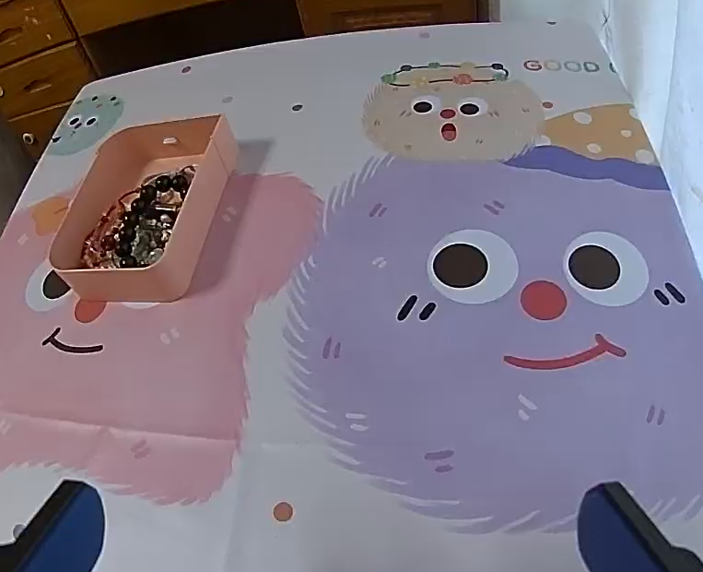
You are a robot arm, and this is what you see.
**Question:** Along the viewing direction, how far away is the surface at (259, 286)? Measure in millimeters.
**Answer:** About 429 mm

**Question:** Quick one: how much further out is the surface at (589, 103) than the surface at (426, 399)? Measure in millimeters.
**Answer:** About 139 mm

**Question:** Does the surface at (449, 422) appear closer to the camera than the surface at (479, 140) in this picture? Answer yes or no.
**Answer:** Yes

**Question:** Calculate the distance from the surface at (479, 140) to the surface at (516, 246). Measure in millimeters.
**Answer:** About 123 mm

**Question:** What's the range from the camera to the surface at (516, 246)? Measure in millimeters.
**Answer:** About 410 mm

